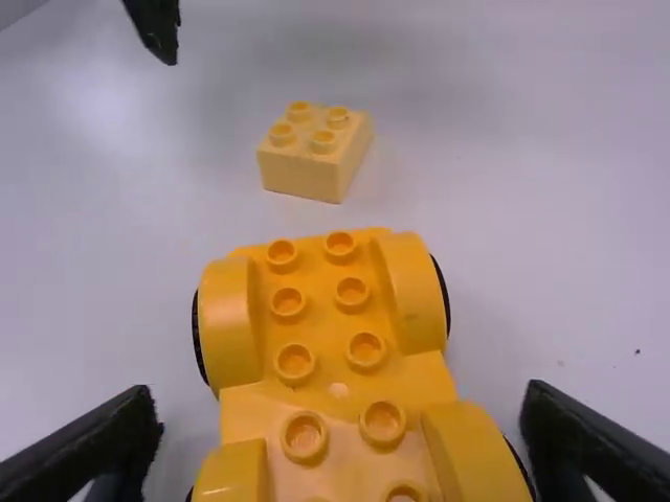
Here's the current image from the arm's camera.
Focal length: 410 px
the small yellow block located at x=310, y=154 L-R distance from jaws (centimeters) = 1.0 left
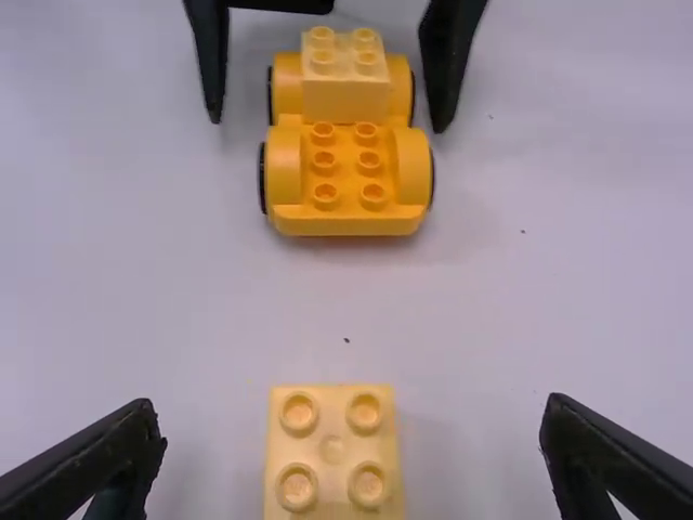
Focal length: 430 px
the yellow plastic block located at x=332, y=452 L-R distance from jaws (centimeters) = 0.4 left
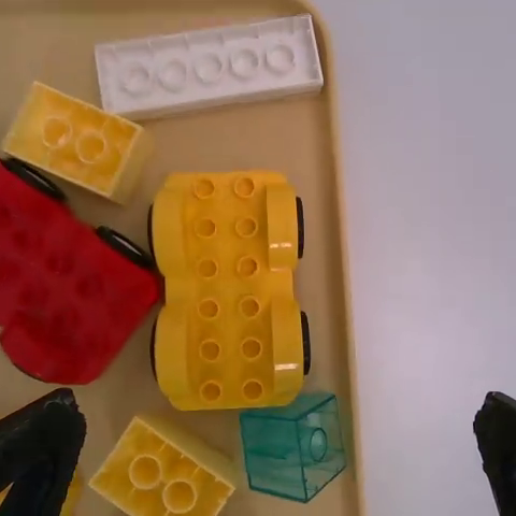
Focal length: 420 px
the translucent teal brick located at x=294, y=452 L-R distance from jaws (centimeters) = 0.7 right
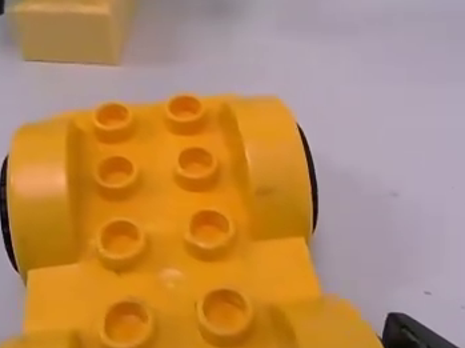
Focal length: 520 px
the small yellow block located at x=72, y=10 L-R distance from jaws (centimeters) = 3.0 left
